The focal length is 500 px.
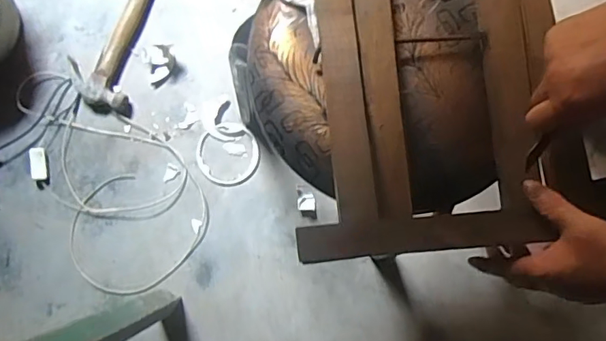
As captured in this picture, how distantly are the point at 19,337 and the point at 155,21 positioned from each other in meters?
0.66

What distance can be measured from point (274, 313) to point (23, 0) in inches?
31.48

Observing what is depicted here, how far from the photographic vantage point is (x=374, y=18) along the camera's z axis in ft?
1.50

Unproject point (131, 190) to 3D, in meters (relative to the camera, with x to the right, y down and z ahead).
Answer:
(-0.332, 0.039, 0.955)

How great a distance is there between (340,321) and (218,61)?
22.33 inches

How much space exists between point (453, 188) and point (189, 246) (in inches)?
23.59

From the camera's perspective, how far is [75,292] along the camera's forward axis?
0.93 m

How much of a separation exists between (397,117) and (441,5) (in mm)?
132

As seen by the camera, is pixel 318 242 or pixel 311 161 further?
pixel 311 161

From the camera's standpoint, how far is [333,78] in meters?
0.45

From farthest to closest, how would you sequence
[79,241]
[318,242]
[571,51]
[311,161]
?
[79,241] → [311,161] → [318,242] → [571,51]

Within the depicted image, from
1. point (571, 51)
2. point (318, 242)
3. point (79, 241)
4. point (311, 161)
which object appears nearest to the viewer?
point (571, 51)

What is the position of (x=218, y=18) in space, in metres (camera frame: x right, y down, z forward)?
(-0.175, -0.314, 1.020)

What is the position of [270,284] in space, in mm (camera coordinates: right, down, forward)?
(-61, 214, 936)

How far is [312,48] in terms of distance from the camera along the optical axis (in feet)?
1.58

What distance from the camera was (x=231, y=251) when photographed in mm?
949

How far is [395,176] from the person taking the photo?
436mm

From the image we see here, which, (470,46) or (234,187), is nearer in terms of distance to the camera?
(470,46)

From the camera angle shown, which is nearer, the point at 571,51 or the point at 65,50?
the point at 571,51

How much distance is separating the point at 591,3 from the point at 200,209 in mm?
887

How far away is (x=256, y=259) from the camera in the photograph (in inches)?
37.32

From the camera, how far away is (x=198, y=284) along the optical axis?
36.69 inches

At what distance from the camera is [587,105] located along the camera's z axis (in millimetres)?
353
